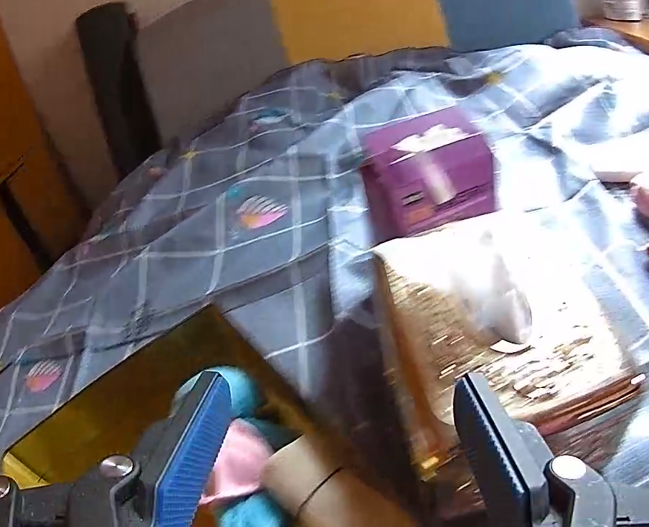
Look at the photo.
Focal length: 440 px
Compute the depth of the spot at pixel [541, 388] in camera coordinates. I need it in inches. approximately 7.0 in
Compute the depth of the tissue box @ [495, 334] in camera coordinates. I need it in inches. approximately 8.2 in
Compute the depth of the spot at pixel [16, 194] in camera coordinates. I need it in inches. approximately 41.5 in
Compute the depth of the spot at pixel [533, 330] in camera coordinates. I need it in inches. approximately 8.0 in
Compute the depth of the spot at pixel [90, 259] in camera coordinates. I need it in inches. approximately 26.6 in
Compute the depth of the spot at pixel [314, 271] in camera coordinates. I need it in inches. approximately 17.7 in
